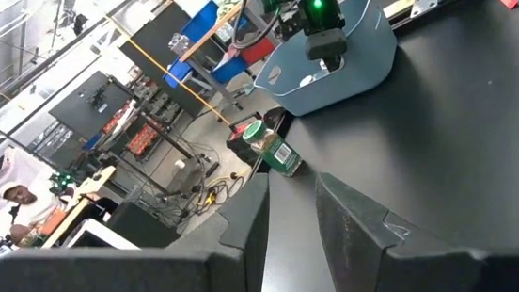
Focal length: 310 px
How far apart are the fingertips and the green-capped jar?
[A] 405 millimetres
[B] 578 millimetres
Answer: A
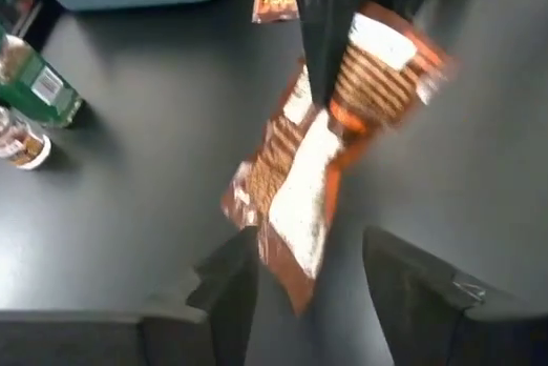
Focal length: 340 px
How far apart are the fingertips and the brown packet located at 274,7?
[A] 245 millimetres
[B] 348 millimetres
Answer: B
